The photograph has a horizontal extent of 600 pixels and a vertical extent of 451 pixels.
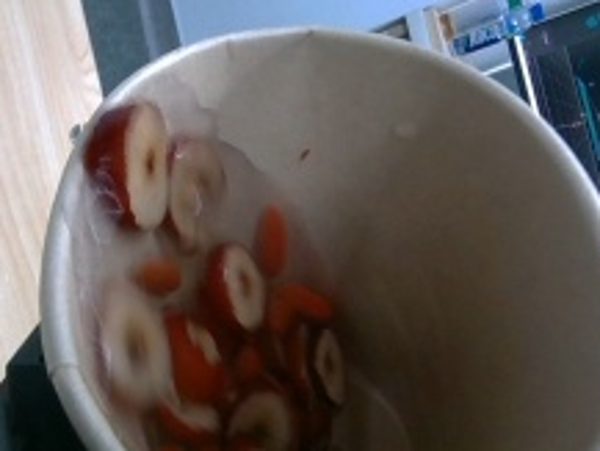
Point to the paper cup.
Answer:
[441, 250]

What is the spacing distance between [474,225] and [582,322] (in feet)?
0.085

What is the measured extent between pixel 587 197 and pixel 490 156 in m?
0.016

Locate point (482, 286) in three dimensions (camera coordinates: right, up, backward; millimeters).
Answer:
(31, -10, -104)

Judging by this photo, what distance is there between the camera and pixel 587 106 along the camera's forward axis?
1.650 metres

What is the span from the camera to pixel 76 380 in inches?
2.45

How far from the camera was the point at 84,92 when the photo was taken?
0.480 metres

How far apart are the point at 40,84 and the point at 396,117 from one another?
15.77 inches

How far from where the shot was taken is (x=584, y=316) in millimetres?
84

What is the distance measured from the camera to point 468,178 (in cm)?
10.3

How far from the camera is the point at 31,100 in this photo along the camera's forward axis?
427mm

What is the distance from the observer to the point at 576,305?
0.086m

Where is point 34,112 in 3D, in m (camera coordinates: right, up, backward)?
(-0.193, 0.082, -0.426)

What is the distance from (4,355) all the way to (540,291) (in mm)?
348

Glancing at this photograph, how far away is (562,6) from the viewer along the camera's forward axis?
1614 mm
